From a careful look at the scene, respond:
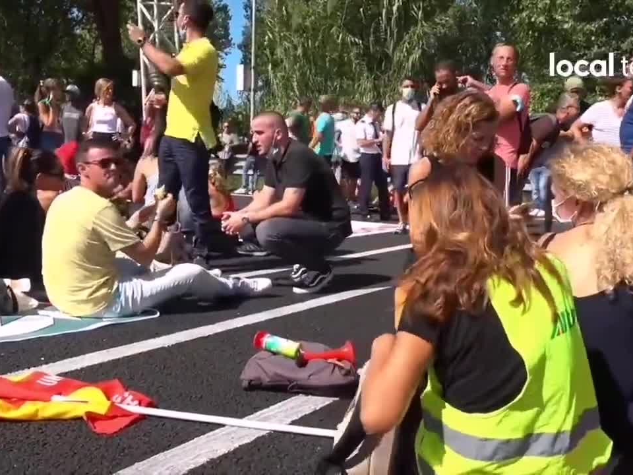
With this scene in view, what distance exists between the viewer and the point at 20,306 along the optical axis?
18.8 feet

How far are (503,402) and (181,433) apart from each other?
1.73 m

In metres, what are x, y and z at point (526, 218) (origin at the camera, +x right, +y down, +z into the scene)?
(0.78, -0.07, 3.27)

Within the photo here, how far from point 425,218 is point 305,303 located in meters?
3.91

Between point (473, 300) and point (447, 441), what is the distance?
0.41 metres

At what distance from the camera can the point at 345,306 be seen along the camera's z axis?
615 centimetres

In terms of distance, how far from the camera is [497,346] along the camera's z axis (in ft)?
7.42

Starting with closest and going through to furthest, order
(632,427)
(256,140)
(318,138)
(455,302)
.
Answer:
(455,302), (632,427), (256,140), (318,138)

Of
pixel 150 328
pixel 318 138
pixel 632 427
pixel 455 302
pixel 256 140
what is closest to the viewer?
pixel 455 302

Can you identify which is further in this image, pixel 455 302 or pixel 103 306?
pixel 103 306

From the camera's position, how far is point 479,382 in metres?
2.29

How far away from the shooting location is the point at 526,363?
226 cm

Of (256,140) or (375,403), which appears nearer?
(375,403)

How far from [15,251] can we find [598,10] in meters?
27.8

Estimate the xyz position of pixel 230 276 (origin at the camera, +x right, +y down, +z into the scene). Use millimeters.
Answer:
(-655, 299, 6844)

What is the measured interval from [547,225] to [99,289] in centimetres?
511

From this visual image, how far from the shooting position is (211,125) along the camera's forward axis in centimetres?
712

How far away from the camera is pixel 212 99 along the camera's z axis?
23.6 feet

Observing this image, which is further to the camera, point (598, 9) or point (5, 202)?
point (598, 9)

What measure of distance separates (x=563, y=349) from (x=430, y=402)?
382mm

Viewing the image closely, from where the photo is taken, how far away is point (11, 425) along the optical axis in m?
3.70

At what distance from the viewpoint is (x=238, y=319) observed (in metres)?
5.67

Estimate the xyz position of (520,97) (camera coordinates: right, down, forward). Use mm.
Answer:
(1468, -1008, 6364)
